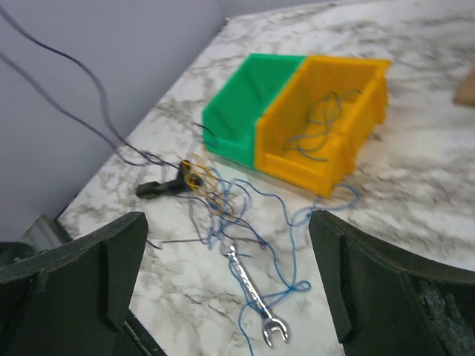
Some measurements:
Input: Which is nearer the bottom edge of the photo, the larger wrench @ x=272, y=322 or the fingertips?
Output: The larger wrench @ x=272, y=322.
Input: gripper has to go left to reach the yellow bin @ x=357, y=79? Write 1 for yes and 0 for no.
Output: 0
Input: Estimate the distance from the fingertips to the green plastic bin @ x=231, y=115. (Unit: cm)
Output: 38.1cm.
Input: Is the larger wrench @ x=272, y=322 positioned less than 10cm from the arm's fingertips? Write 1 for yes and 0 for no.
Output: 0
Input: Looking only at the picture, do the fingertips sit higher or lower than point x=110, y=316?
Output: Higher.
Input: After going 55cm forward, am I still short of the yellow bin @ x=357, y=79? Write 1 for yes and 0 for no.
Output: 0
